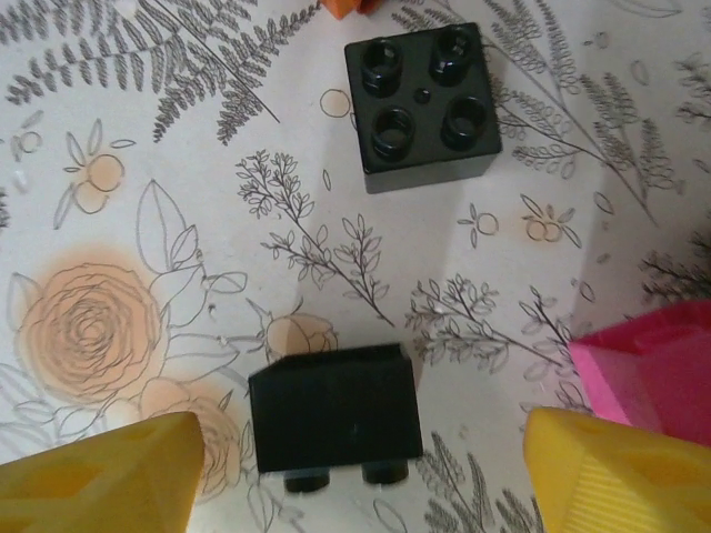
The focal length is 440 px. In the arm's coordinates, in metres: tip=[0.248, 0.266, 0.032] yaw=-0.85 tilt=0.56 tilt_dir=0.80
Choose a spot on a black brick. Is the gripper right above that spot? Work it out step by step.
Black brick: pixel (336, 418)
Going straight down, the gripper lands at: (364, 431)
Offset right in the image: about -0.005 m
Offset up in the image: about 0.006 m
Image right, in the arm's axes = (cos(yaw), sin(yaw)) = (cos(-0.85), sin(-0.85)) = (0.660, -0.751)
Image up, in the arm's axes = (-sin(yaw), cos(yaw)) = (0.751, 0.660)
Move = offset right * image right + offset up * image up = -0.005 * (0.660, -0.751) + 0.006 * (0.751, 0.660) = (0.001, 0.008) m
New position = tip + move = (0.248, 0.266) + (0.001, 0.008) = (0.249, 0.274) m
Distance to move = sqrt(0.001^2 + 0.008^2) = 0.008 m
Lined up (within 0.02 m)? 0.008 < 0.02, so yes
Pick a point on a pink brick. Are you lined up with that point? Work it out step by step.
Pink brick: pixel (650, 366)
Going straight down, the gripper lands at: (364, 431)
Offset right in the image: about 0.054 m
Offset up in the image: about 0.014 m
Image right, in the arm's axes = (cos(yaw), sin(yaw)) = (cos(-0.85), sin(-0.85)) = (0.660, -0.751)
Image up, in the arm's axes = (-sin(yaw), cos(yaw)) = (0.751, 0.660)
Move = offset right * image right + offset up * image up = 0.054 * (0.660, -0.751) + 0.014 * (0.751, 0.660) = (0.046, -0.031) m
New position = tip + move = (0.248, 0.266) + (0.046, -0.031) = (0.294, 0.235) m
Distance to move = sqrt(0.046^2 + (-0.031)^2) = 0.055 m
Lined up (within 0.02 m)? 0.055 >= 0.02, so no
